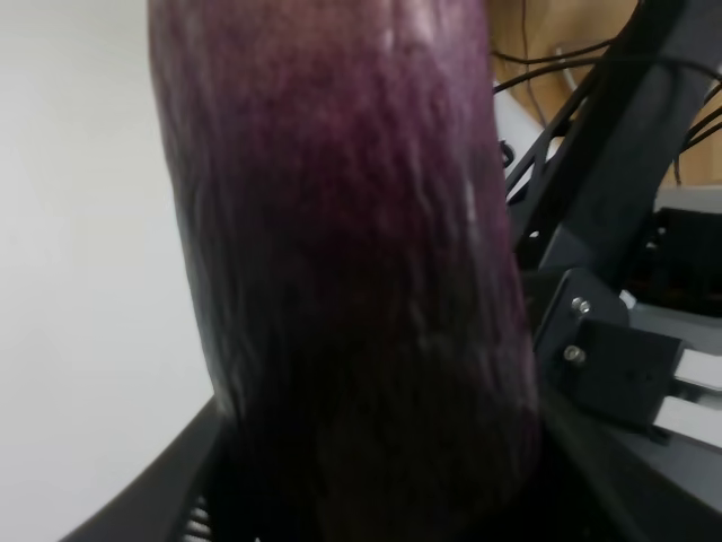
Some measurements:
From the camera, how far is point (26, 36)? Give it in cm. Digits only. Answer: 25.5
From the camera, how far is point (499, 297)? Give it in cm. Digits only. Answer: 8.5
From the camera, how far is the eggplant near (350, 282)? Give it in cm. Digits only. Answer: 7.9
